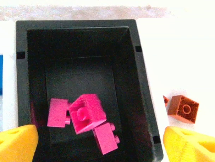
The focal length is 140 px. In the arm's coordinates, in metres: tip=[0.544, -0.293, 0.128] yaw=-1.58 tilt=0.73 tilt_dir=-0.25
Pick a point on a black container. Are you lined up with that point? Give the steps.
Black container: pixel (144, 88)
Where the gripper would land if lowered vertically: (87, 126)
Gap right in the picture ≈ 0.050 m
Gap up in the picture ≈ 0.038 m
Picture right, in the arm's axes = (cos(yaw), sin(yaw)) = (cos(-1.58), sin(-1.58)) = (-0.009, -1.000)
Picture up, in the arm's axes = (-sin(yaw), cos(yaw)) = (1.000, -0.009)
Move = gap right × picture right + gap up × picture up = 0.050 × (-0.009, -1.000) + 0.038 × (1.000, -0.009) = (0.038, -0.050) m
Goal = tip + move = (0.544, -0.293) + (0.038, -0.050) = (0.582, -0.343) m
Length of the move = √(0.038² + (-0.050)²) = 0.063 m
Lined up (within 0.02 m)? 0.063 ≥ 0.02, so no
